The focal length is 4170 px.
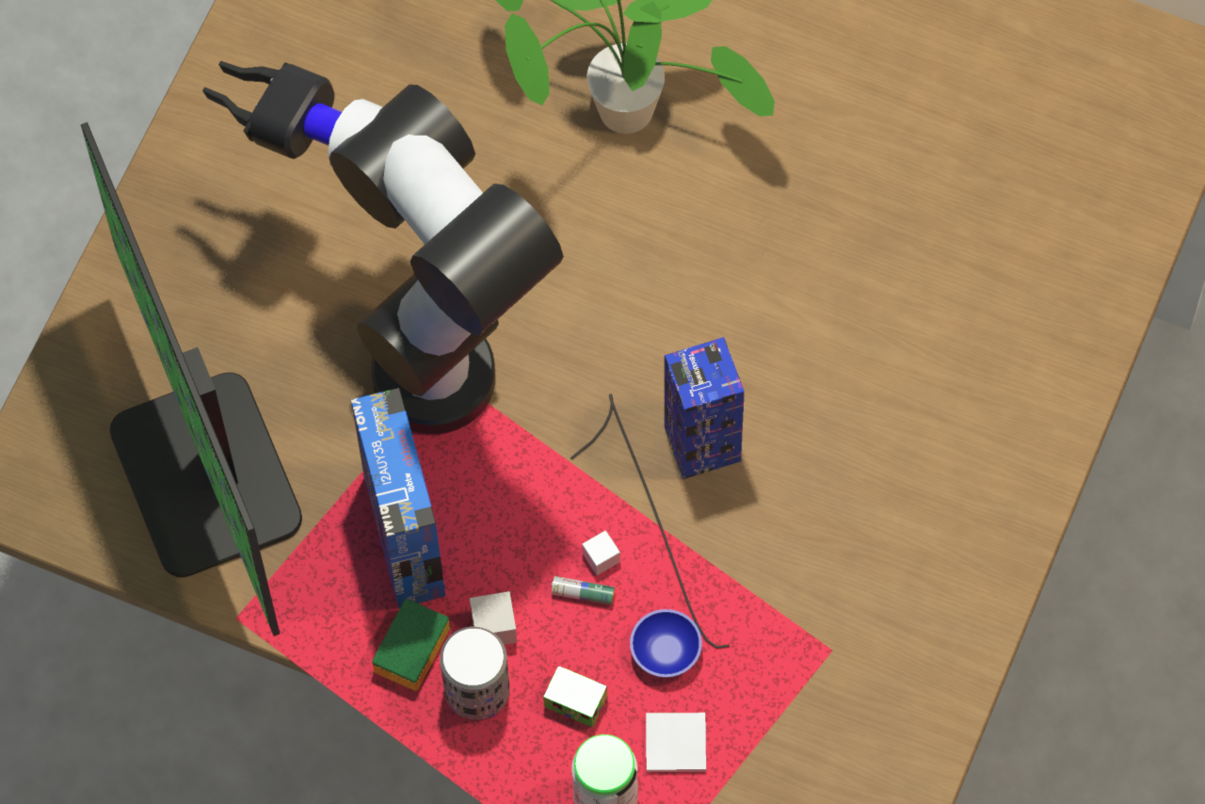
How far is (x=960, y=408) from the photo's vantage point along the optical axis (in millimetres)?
4821

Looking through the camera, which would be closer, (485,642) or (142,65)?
(485,642)

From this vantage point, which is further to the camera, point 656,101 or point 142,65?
point 142,65

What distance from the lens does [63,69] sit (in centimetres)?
593.6

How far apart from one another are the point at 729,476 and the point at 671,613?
0.19 m

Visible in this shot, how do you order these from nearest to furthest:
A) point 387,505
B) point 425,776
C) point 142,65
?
point 387,505 → point 425,776 → point 142,65

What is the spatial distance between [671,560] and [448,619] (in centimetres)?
26.6

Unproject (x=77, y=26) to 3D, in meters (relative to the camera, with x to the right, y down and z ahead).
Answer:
(-0.751, -0.537, 5.962)

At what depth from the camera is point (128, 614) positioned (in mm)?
5607

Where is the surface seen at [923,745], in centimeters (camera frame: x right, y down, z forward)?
(35.9, 38.4, 465.9)

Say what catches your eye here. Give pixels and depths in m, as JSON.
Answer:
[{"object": "box", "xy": [398, 496], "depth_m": 4.542}, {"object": "jar", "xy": [604, 772], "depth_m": 4.517}]

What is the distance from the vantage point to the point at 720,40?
16.452 ft

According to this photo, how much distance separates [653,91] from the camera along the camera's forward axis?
4.90 meters

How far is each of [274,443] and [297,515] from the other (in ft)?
0.32

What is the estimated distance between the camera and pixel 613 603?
473.0cm

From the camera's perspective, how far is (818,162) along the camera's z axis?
4.95m

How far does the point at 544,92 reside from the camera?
463.3cm

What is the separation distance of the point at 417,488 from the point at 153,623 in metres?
1.15
